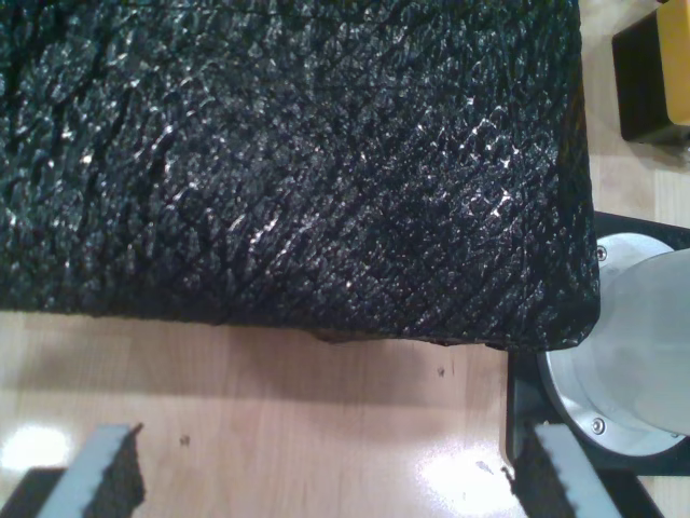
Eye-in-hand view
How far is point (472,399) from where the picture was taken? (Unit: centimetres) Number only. 34.4
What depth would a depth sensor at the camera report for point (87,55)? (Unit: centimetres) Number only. 19.9
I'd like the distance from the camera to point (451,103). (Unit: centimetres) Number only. 24.3
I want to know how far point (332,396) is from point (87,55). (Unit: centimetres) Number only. 18.7
